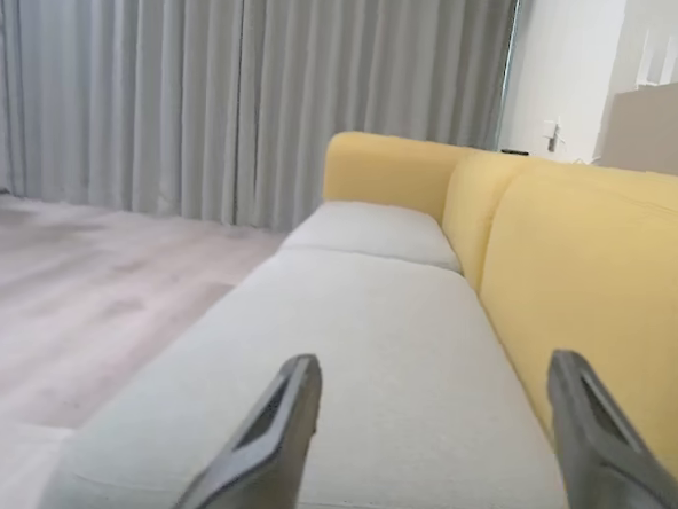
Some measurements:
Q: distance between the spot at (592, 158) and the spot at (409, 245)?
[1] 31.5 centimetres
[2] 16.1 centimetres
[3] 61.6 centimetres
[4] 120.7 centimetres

3

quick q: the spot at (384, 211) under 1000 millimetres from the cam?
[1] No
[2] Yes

1

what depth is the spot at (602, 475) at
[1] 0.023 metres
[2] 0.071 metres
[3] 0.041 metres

2

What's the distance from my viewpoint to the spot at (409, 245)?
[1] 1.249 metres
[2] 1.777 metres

2

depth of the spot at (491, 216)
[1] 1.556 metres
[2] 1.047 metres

1

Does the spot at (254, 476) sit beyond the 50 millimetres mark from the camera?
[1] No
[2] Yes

2

